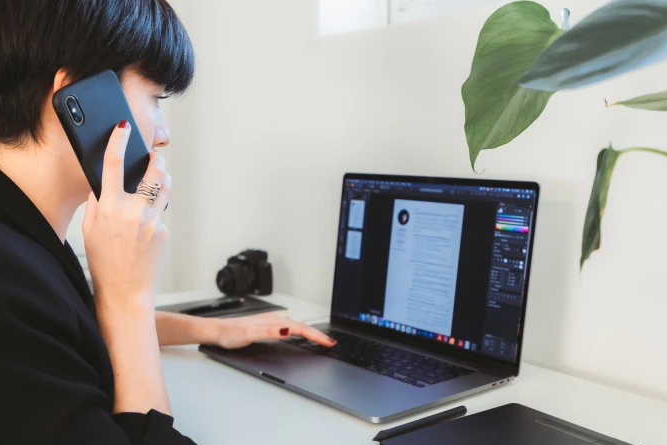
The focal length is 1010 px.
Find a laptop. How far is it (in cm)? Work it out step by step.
Pixel: (413, 297)
Opposite edges: (308, 396), (536, 183)
Apparent span = √((536 − 308)² + (396 − 183)²) = 312 px
Physical span ≈ 42.0 cm
Depth = focal length × physical span ÷ apparent span = 1010 × 42.0 ÷ 312 = 136.0 cm
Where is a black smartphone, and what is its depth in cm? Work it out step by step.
Pixel: (97, 127)
Opposite edges: (79, 80), (130, 192)
Apparent span = √((130 − 79)² + (192 − 80)²) = 123 px
Physical span ≈ 13.9 cm
Depth = focal length × physical span ÷ apparent span = 1010 × 13.9 ÷ 123 = 114.1 cm
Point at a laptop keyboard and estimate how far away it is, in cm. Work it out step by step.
Pixel: (385, 360)
Opposite edges: (289, 340), (473, 372)
Apparent span = √((473 − 289)² + (372 − 340)²) = 187 px
Physical span ≈ 24.7 cm
Depth = focal length × physical span ÷ apparent span = 1010 × 24.7 ÷ 187 = 133.4 cm
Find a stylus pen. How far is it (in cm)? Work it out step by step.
Pixel: (421, 423)
Opposite edges: (374, 438), (465, 409)
Apparent span = √((465 − 374)² + (438 − 409)²) = 96 px
Physical span ≈ 10.8 cm
Depth = focal length × physical span ÷ apparent span = 1010 × 10.8 ÷ 96 = 113.6 cm
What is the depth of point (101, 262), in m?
1.158
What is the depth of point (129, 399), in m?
1.097
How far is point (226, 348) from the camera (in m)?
1.411
